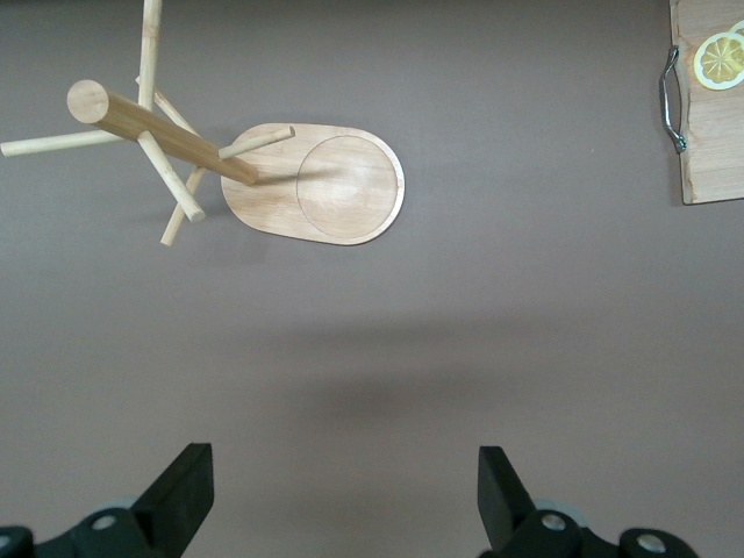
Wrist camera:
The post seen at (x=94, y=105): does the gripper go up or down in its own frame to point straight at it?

Up

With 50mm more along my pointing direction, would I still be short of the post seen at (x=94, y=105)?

Yes

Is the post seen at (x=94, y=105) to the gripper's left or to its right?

left

